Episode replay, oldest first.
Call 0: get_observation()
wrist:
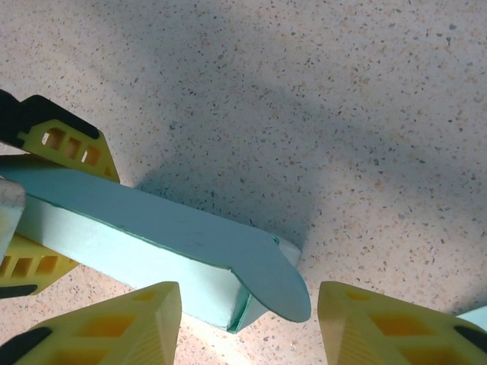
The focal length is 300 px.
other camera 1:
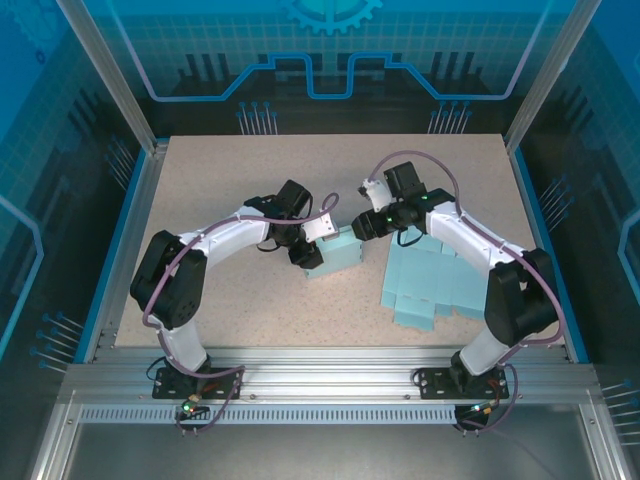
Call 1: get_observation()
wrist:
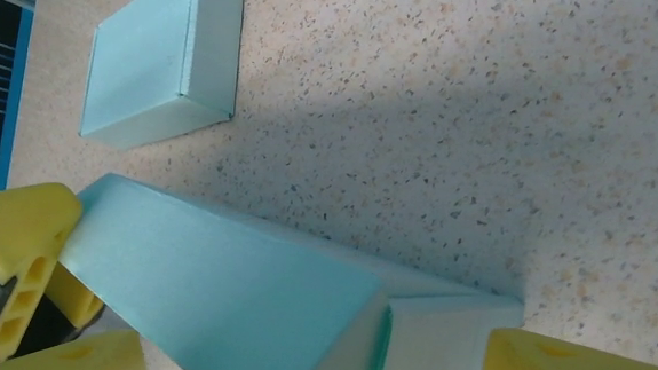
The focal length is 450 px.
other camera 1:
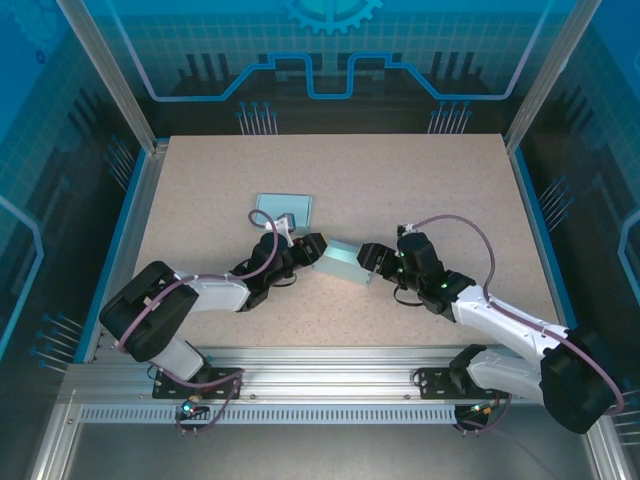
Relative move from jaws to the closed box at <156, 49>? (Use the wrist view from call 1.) left by 10.7 cm, up by 2.0 cm, forward by 25.1 cm
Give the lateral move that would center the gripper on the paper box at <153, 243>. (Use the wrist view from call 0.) left by 3.7 cm
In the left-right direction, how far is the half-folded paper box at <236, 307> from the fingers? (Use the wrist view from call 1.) left by 1.9 cm
